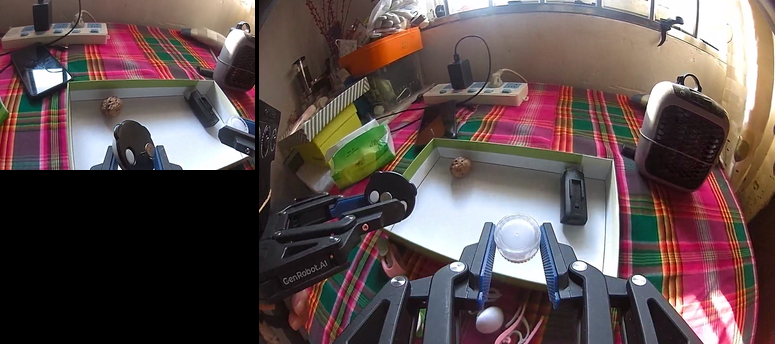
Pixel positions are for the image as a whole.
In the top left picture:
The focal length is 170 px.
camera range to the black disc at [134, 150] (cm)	11
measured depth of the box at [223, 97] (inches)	10
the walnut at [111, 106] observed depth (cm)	21
